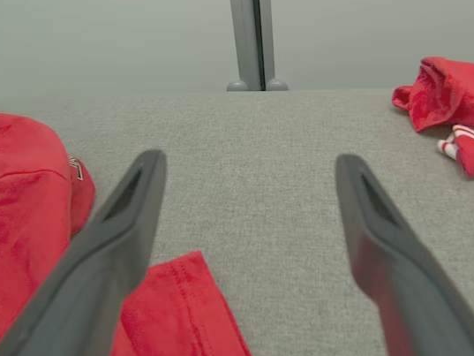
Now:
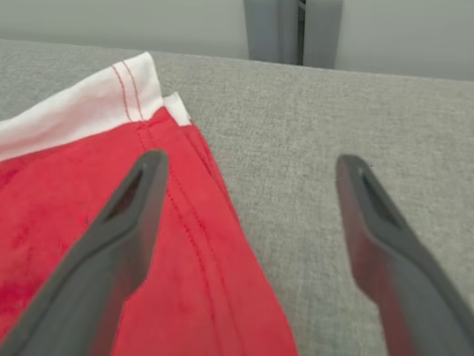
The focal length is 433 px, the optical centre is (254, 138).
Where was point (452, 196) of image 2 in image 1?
[322, 107]
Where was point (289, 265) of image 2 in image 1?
[259, 125]
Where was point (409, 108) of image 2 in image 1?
[308, 91]
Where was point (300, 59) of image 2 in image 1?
hidden
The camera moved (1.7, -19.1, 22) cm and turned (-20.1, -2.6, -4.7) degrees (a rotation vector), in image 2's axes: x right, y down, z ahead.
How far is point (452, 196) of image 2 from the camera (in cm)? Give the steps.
Match in image 1: (322, 107)
Lens distortion: small
With the camera's turn undone = (322, 107) rotated by (20.1, 2.6, 4.7) degrees = (359, -50)
Disparity in y = -50 − 196 = -246 px
Pixels from centre = -50 − 138 = -188 px
Depth = (focal length × move down − pixels from centre × move ahead) / disparity = (433 × (-19.1) − (-188) × 22) / (-246) = (-8270.3 − (-4136)) / (-246) = -4134.3 / (-246) = 16.8 cm
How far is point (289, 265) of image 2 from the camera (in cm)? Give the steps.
Match in image 1: (259, 125)
Lens distortion: small
With the camera's turn undone = (259, 125) rotated by (20.1, 2.6, 4.7) degrees = (288, -34)
Disparity in y = -34 − 265 = -299 px
Pixels from centre = -34 − 138 = -172 px
Depth = (focal length × move down − pixels from centre × move ahead) / disparity = (433 × (-19.1) − (-172) × 22) / (-299) = (-8270.3 − (-3784)) / (-299) = -4486.3 / (-299) = 15.0 cm
